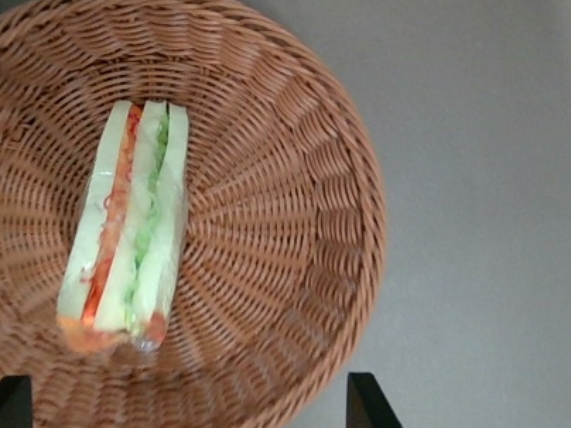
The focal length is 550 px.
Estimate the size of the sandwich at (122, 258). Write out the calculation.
Real size ≈ 14.2 cm
Endpoints: (105, 348), (154, 102)
Size in pixels = √((154 - 105)² + (348 - 102)²) = 251 px
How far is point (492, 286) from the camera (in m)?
0.393
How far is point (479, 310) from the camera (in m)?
0.394
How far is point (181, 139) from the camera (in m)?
0.321
